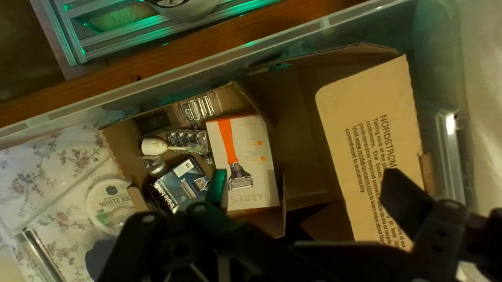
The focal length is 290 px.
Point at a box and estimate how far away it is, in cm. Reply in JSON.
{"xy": [237, 133], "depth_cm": 52.3}
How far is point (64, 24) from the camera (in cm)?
51.0
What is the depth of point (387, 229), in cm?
32.1
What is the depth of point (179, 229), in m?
0.112
